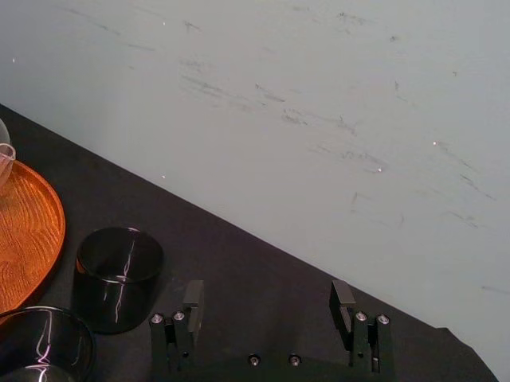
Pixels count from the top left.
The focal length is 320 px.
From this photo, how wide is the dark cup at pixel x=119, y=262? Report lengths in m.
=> The dark cup at pixel x=119, y=262: about 0.058 m.
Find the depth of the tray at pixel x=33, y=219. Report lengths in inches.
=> I'd say 12.3 in.
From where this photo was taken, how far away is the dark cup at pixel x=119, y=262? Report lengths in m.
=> Around 0.276 m.
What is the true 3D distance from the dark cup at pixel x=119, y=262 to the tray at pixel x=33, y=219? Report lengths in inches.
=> Estimated: 4.5 in.
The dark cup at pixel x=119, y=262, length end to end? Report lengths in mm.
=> 82 mm or so.
